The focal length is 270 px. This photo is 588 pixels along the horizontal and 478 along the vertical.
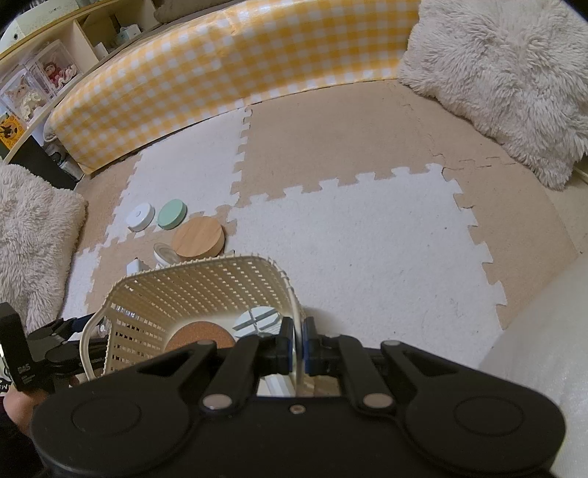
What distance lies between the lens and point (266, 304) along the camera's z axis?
0.241 meters

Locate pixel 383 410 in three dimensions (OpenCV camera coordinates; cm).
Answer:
(1.8, 3.4, 5.1)

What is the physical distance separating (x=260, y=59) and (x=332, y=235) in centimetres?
37.7

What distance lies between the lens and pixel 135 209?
0.411 metres

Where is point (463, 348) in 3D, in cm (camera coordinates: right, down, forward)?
(14.8, 8.4, 20.5)

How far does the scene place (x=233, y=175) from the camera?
398 mm

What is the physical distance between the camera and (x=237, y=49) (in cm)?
38.2

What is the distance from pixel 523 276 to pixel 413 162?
19.9cm

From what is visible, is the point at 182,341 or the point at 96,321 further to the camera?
the point at 182,341

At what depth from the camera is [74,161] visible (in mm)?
583

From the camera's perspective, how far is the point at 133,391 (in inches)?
2.02

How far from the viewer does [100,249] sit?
0.413 m

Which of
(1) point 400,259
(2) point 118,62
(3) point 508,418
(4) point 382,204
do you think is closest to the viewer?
(3) point 508,418

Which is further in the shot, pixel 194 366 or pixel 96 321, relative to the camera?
pixel 96 321

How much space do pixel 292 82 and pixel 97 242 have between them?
0.502 m

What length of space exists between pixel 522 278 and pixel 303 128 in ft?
1.254

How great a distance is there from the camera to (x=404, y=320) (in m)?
0.235

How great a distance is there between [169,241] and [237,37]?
36.9cm

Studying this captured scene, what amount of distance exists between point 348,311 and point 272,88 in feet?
1.533

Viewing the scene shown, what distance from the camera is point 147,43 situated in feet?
1.169

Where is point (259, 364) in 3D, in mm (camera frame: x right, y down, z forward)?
(-14, 37, 87)

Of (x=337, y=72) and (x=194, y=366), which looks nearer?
(x=194, y=366)

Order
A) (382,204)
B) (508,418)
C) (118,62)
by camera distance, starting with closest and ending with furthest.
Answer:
(508,418) < (382,204) < (118,62)
